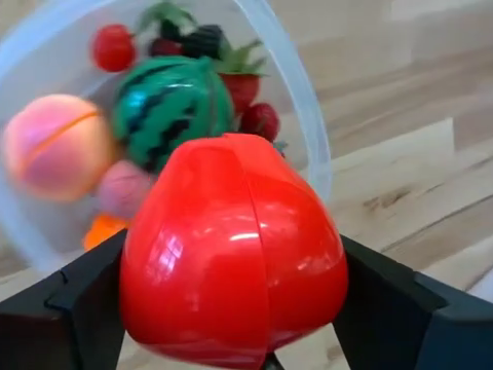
Edge to edge, the round red fruit at pixel (113, 47) spans 2.4cm.
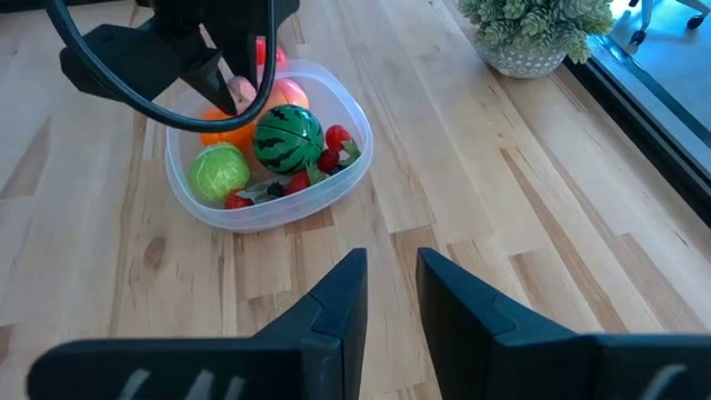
Edge to edge, the pale green ball spans 4.9cm.
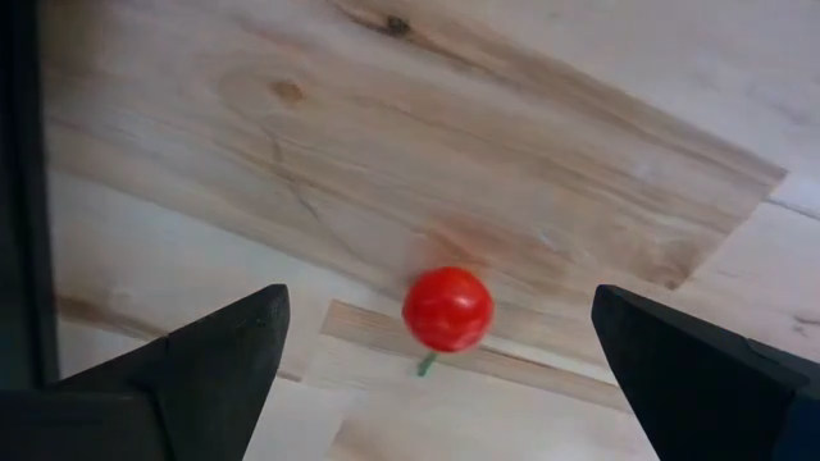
Edge to edge, the small red tomato spans 2.3cm.
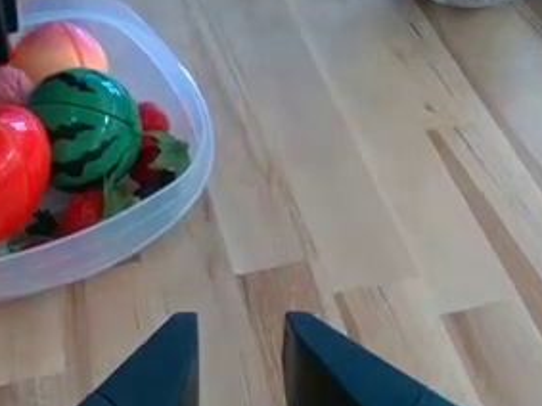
Edge to edge, the green melon spans 4.3cm.
